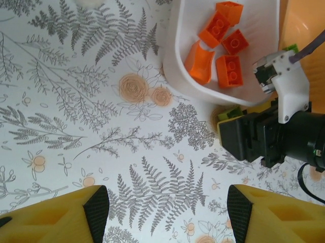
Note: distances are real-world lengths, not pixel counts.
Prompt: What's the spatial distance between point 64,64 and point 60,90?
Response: 33 mm

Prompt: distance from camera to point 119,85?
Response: 257 mm

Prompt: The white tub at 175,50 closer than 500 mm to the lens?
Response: yep

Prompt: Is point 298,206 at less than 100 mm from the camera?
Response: yep

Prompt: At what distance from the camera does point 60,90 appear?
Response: 229 mm

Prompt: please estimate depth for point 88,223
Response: 72 mm

